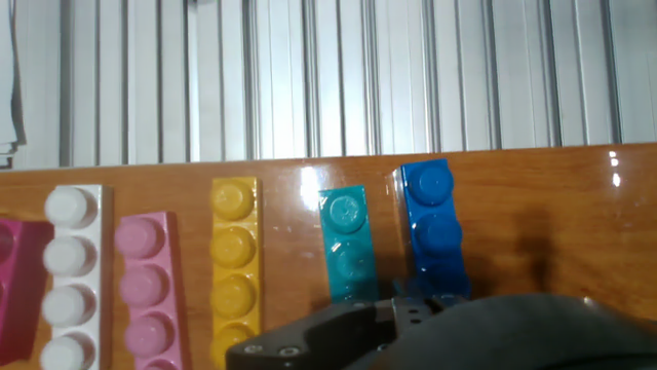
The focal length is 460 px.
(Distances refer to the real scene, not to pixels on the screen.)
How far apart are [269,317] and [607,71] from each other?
1.016ft

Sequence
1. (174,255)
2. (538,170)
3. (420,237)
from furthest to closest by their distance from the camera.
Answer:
(538,170) → (174,255) → (420,237)

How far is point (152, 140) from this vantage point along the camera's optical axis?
34.4cm

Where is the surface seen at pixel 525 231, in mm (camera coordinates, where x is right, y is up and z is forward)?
(138, -32, 338)

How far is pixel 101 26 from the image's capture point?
13.74 inches

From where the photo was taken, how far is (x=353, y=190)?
293mm

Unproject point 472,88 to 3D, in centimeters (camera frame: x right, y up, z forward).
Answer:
(10.3, 7.4, 34.8)

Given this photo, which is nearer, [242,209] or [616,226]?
[242,209]

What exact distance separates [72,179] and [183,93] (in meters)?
0.101

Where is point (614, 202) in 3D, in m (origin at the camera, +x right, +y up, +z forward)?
(0.204, -0.011, 0.341)

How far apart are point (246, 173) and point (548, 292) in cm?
23.4

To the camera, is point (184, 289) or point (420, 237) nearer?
point (420, 237)

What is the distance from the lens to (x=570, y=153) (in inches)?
13.53

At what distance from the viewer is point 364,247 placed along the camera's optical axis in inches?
11.24

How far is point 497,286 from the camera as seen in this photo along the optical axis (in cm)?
33.4

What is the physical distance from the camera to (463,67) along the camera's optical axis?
34.9 centimetres

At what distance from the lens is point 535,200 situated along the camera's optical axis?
13.39 inches

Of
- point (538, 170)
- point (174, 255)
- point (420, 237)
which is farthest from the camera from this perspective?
point (538, 170)

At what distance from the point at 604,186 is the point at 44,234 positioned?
0.399 m

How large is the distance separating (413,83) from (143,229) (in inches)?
8.47

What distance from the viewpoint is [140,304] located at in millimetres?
296

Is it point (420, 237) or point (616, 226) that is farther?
point (616, 226)

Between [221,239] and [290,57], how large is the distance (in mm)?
146
